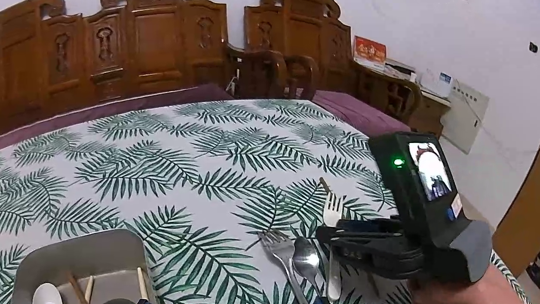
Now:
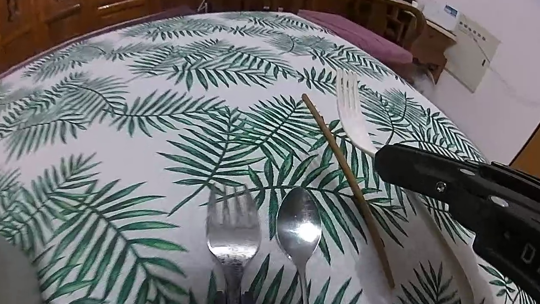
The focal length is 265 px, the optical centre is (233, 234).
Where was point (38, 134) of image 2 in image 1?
[127, 185]
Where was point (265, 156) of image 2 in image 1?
[299, 220]
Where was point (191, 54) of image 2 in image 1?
[239, 140]
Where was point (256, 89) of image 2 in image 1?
[289, 173]
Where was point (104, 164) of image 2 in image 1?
[193, 215]
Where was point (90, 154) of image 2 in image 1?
[181, 207]
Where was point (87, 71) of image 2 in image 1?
[157, 141]
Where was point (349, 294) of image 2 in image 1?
[354, 297]
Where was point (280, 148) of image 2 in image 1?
[308, 214]
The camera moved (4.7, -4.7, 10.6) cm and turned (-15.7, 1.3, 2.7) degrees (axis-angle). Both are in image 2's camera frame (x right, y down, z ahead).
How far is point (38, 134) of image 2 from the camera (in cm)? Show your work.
Same point in image 1: (127, 185)
Lens distortion: too large to triangulate
Depth by eye ≈ 21.3 cm
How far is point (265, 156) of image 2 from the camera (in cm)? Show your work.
Same point in image 1: (299, 220)
Lens distortion: small
Without the rotation = (299, 220) rotated by (15.7, -1.3, -2.7) degrees = (294, 141)
Parallax in x = 294 - 265 = 29 px
Pixels from centre = 294 - 233 = 61 px
Depth = (focal length · move right - pixels from centre · move ahead) / parallax = (265 · 4.7 - 61 · 10.6) / 29 = (1245.5 - 646.6) / 29 = 598.9 / 29 = 20.7 cm
